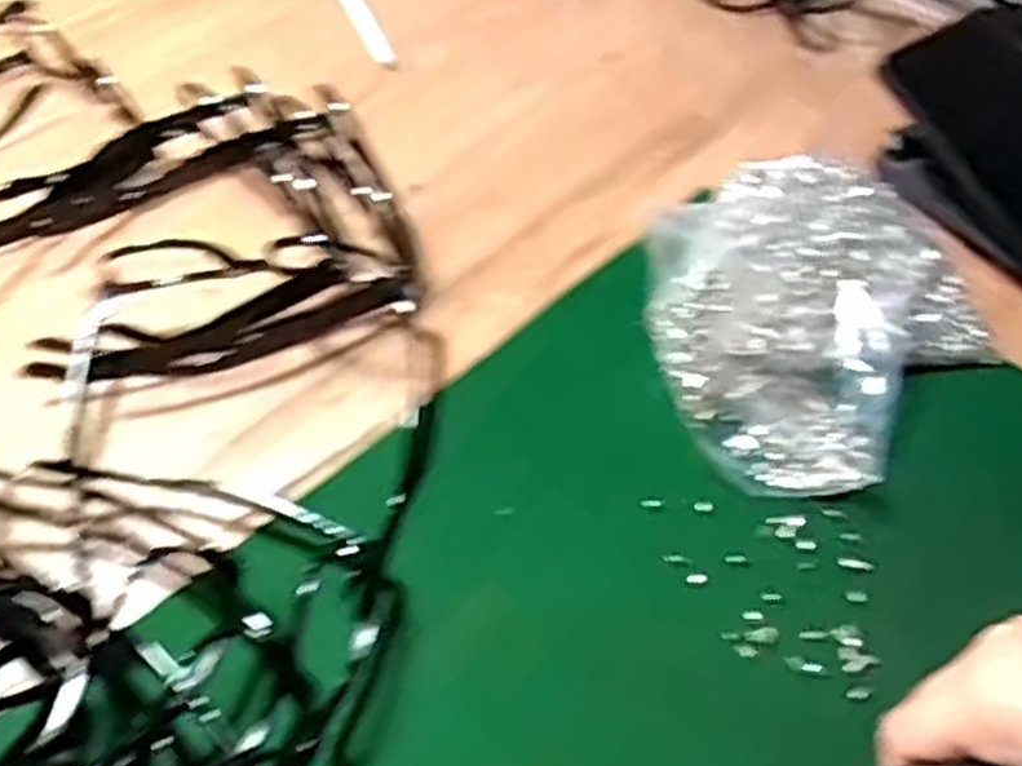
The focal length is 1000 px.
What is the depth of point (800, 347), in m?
0.431
